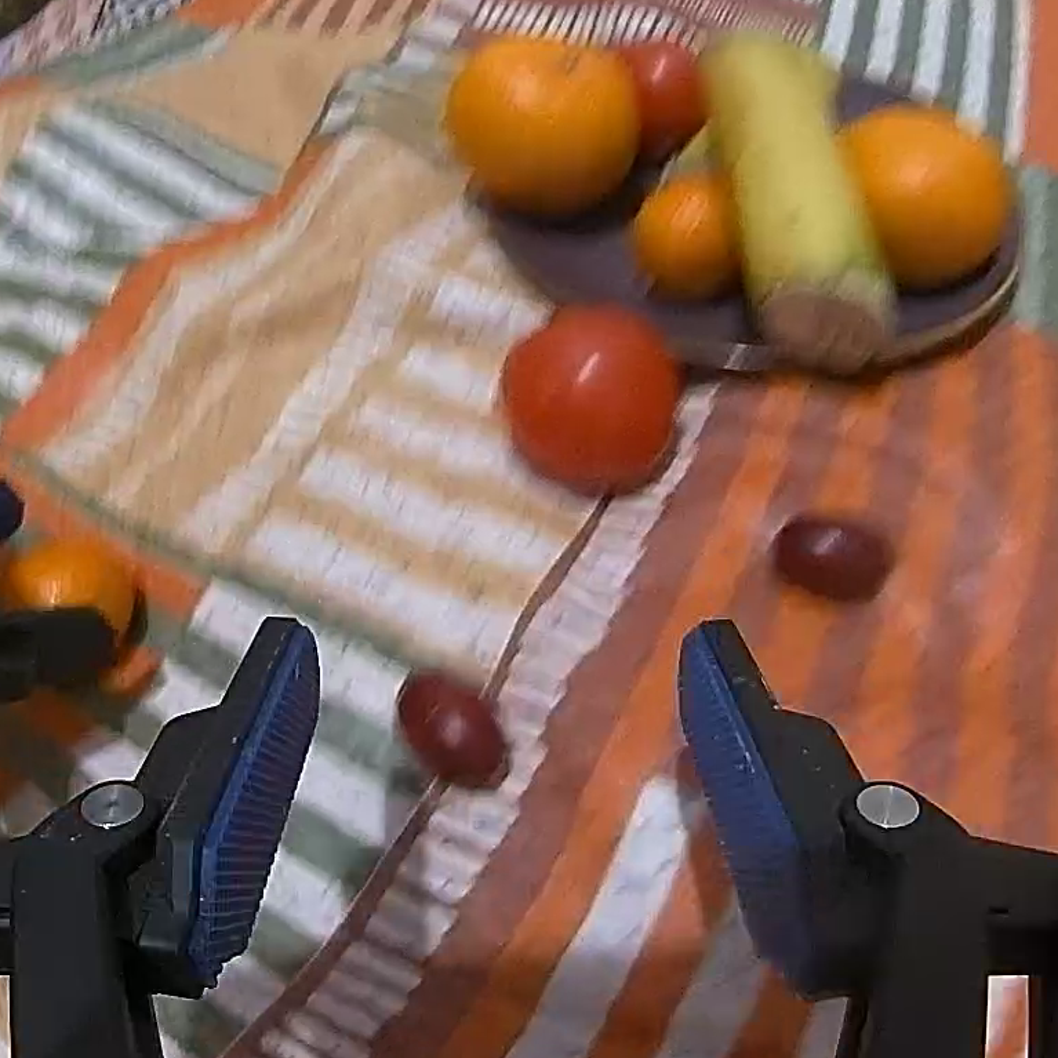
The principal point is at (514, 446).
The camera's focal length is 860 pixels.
Question: xyz of the banana relative to the camera, in inches, axes x right, y down, z forward.
Answer: (3.1, -2.4, 8.0)

